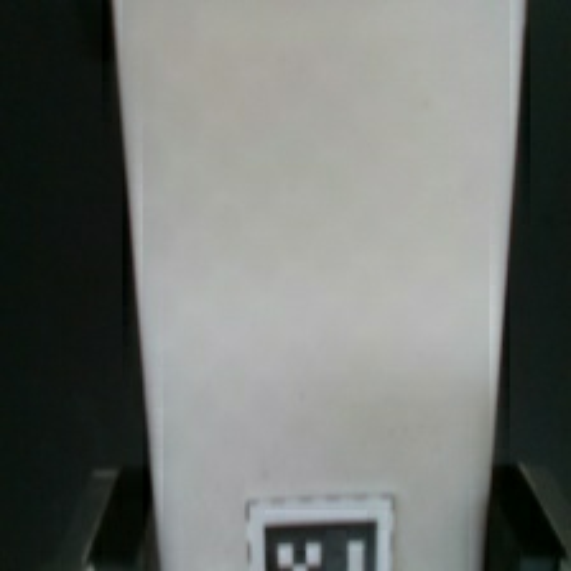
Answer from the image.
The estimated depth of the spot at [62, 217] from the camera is 22.4 cm.
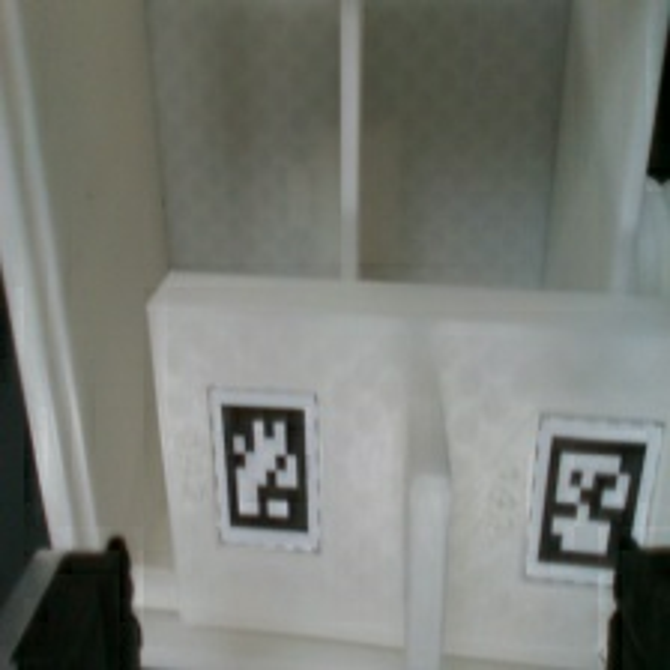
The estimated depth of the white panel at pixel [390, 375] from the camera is 10.6 cm.
